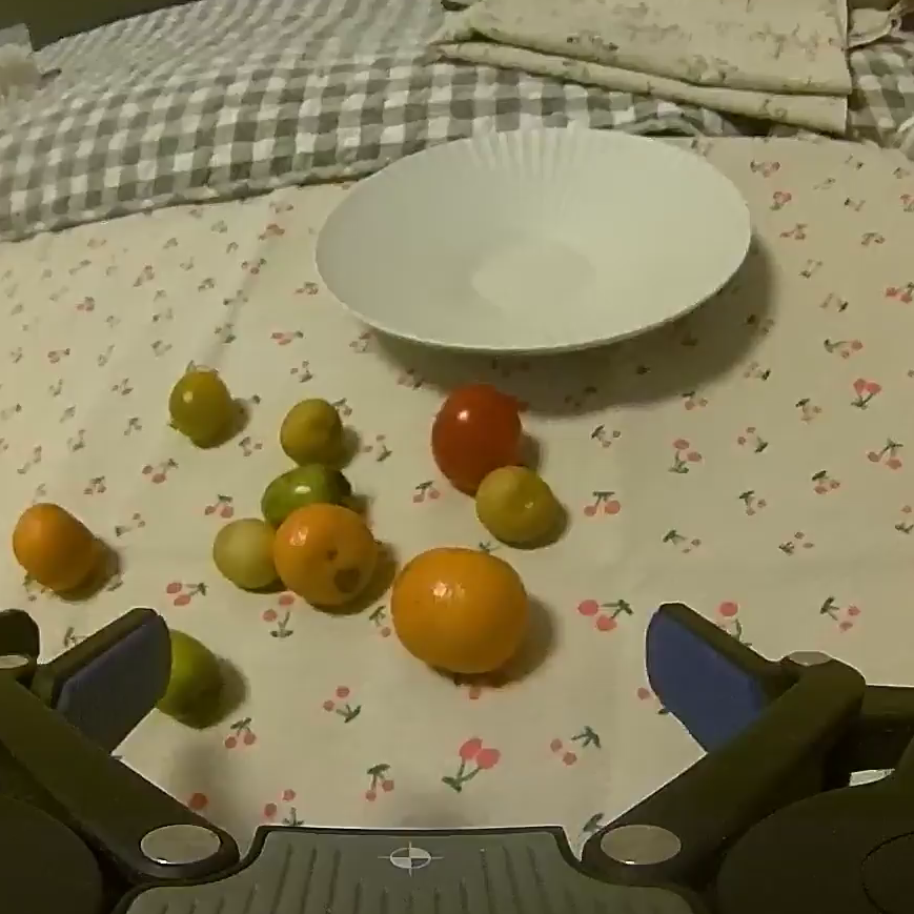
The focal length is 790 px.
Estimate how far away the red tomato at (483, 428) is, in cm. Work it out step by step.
Real size ≈ 3.7 cm
Edge pixels: (437, 463), (517, 403)
Size in pixels = sqrt((517 - 437)^2 + (463 - 403)^2) = 100 px
Depth = focal length * real size / size in pixels = 790 * 3.7 / 100 = 29.2 cm
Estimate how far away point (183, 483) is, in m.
0.331
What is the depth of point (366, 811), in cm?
21.0
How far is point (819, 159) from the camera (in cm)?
40.6
